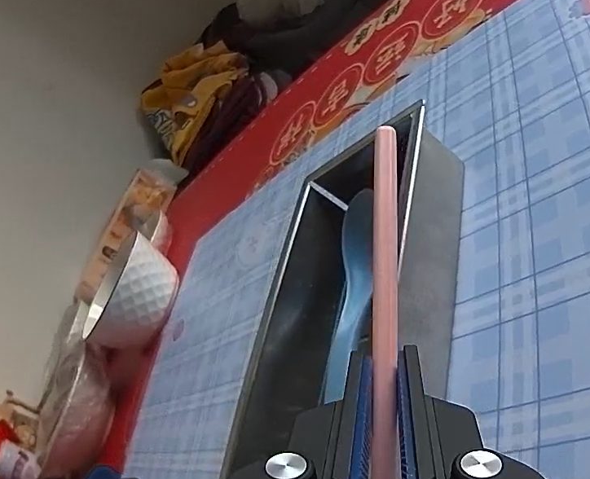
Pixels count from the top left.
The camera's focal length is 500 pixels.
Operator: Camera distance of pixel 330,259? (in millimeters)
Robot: About 281 mm from the camera.
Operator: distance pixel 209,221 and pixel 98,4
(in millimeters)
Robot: Close to 917 mm.
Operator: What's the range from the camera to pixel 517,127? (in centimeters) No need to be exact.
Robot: Close to 22 cm.
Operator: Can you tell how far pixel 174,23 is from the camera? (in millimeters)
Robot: The camera is 1298 mm from pixel 174,23.
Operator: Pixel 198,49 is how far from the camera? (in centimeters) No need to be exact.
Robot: The depth is 106 cm.
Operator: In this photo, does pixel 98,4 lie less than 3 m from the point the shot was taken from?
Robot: yes
